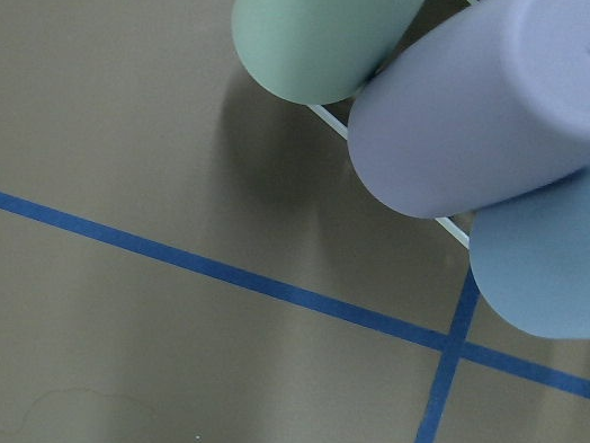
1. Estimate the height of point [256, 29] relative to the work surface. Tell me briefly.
It's 90 mm up.
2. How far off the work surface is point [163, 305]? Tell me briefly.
Its height is 0 mm.
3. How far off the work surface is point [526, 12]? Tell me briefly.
Its height is 159 mm.
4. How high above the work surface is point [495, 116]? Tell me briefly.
It's 148 mm up.
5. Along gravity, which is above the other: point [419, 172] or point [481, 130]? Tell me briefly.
It's point [481, 130].
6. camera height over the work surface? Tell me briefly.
The camera is at 310 mm.
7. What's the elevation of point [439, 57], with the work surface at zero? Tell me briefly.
Its height is 134 mm.
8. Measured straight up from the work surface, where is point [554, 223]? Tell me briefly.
Its height is 111 mm.
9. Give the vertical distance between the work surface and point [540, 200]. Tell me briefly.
Its height is 103 mm.
